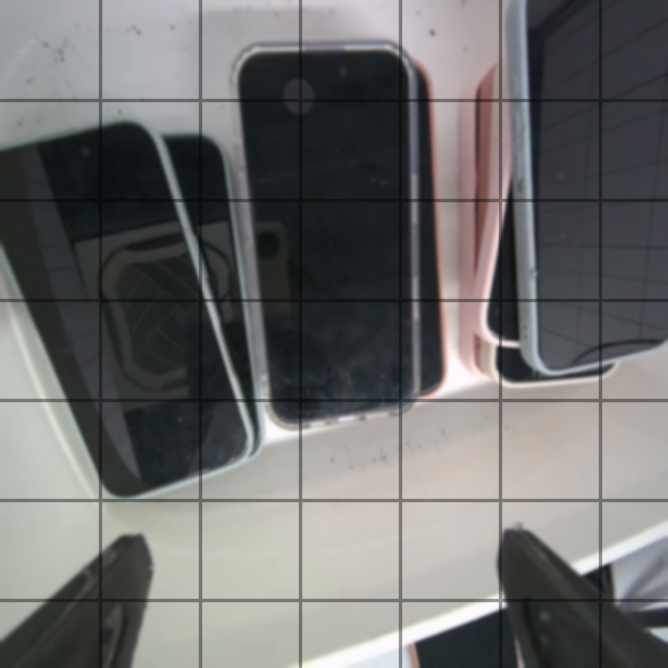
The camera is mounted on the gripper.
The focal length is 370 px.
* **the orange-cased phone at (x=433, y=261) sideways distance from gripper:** Right: 0.059 metres
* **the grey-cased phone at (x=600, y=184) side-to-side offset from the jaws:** Right: 0.122 metres
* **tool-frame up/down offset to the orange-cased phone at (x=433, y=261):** Up: 0.036 metres
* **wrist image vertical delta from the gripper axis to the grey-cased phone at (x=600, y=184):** Up: 0.069 metres
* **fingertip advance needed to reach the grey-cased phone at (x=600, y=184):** 0.105 metres
